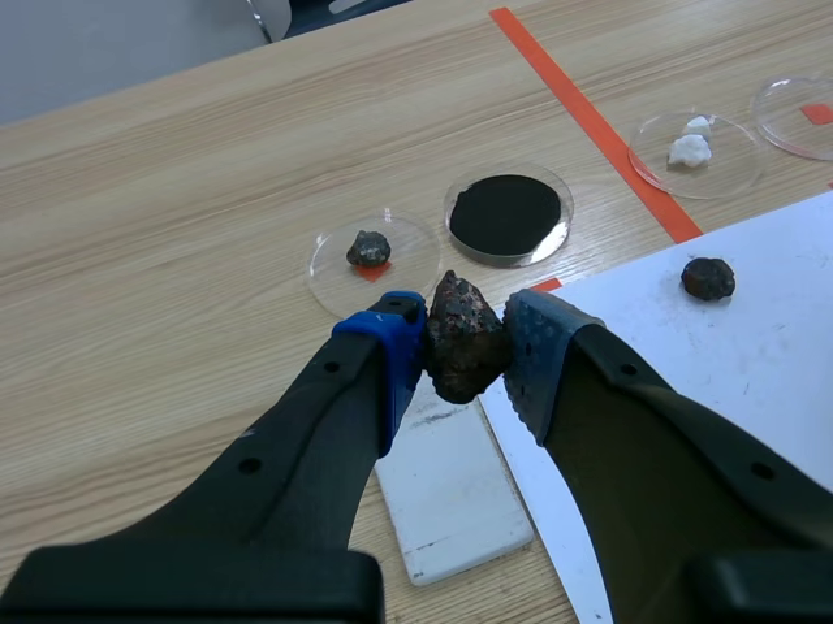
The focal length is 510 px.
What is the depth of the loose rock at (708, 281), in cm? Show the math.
Actual span ~ 2.6 cm
Edges: (708, 258), (708, 302)
Span in pixels = 302 - 258 = 44 px
Distance from the camera = focal length * actual span / span in pixels = 510 * 2.6 / 44 = 30.1 cm
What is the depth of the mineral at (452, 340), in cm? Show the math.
Actual span ~ 2.3 cm
Edges: (425, 361), (493, 310)
Span in pixels = sqrt((493 - 425)**2 + (361 - 310)**2) = 85 px
Distance from the camera = focal length * actual span / span in pixels = 510 * 2.3 / 85 = 13.8 cm
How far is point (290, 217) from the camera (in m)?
0.380
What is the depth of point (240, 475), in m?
0.075
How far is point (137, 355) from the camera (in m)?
0.330
